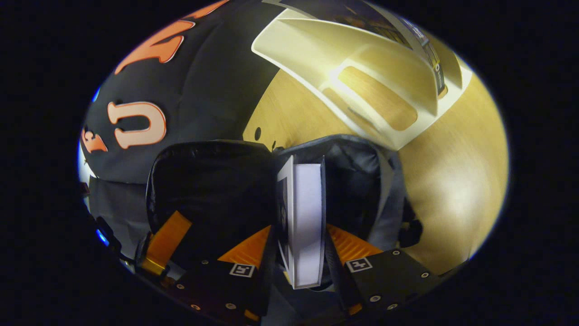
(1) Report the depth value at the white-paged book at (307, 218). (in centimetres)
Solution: It's 10.6 centimetres away.
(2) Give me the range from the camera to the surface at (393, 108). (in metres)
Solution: Around 0.152 metres.
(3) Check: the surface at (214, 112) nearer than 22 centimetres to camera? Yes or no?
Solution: No.
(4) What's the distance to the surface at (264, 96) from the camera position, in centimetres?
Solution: About 47.6 centimetres from the camera.
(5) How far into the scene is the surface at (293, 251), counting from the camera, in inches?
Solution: About 3.9 inches.
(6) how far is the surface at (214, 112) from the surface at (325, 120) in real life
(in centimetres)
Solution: roughly 43.7 centimetres
